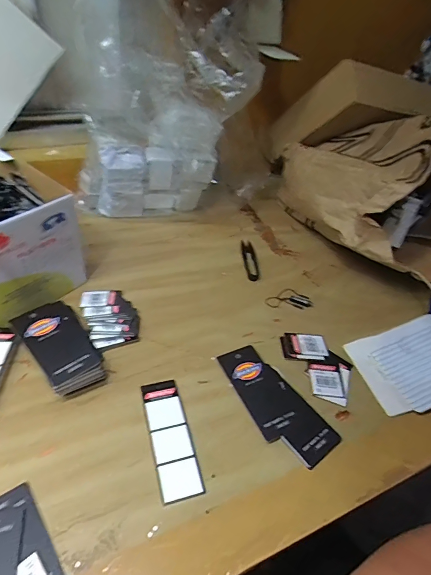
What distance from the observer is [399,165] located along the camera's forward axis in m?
0.505

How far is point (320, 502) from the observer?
338 mm

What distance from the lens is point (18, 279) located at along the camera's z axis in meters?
0.416

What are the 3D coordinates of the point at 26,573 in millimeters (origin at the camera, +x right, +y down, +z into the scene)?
(-137, 208, 275)

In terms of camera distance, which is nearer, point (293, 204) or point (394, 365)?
point (394, 365)

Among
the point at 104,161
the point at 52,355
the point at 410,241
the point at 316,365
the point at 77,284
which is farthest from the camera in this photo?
the point at 410,241

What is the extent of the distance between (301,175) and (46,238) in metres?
0.413

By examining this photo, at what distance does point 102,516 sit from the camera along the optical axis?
31.0 centimetres

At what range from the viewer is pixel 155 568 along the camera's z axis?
0.289 m

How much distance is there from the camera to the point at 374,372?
445mm

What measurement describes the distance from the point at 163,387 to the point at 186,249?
268 mm

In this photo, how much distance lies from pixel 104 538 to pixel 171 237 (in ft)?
1.400

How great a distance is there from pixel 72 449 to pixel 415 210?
65.0 centimetres

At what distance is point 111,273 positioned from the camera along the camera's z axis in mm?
532

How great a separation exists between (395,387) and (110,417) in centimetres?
31.5

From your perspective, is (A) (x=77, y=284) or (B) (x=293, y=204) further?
(B) (x=293, y=204)

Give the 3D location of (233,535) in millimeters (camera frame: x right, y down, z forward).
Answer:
(14, 204, 312)

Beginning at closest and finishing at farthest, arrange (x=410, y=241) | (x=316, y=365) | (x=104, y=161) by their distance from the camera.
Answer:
1. (x=316, y=365)
2. (x=104, y=161)
3. (x=410, y=241)

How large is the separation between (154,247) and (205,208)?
13.6cm

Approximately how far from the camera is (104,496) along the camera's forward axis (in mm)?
320

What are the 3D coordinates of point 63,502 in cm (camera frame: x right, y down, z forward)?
(-12.6, 17.8, 31.3)

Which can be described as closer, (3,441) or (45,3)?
(3,441)

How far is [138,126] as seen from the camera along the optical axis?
1.898 ft
